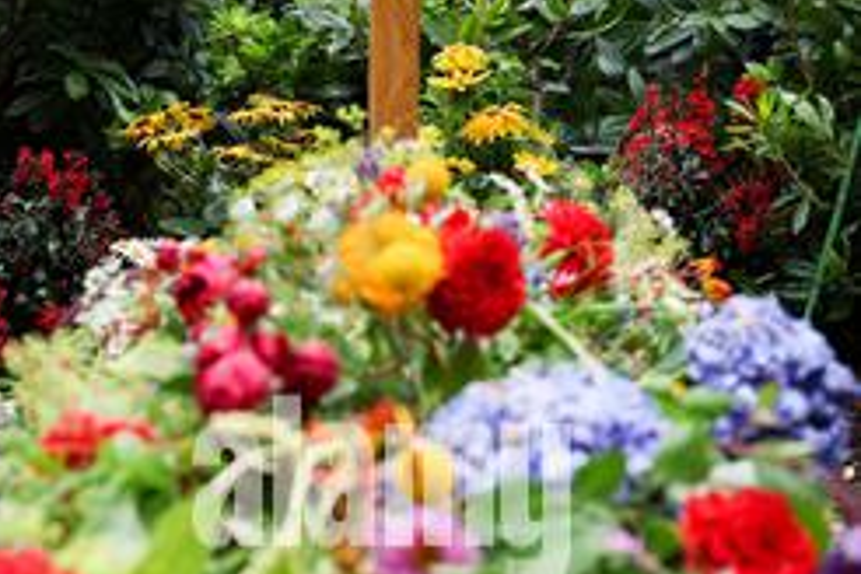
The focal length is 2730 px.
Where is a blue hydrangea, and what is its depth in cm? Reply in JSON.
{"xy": [547, 425], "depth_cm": 210.7}
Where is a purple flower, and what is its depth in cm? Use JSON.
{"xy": [421, 561], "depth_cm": 196.2}
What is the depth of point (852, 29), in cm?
436.6
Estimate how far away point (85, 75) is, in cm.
478.7
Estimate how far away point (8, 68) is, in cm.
491.9
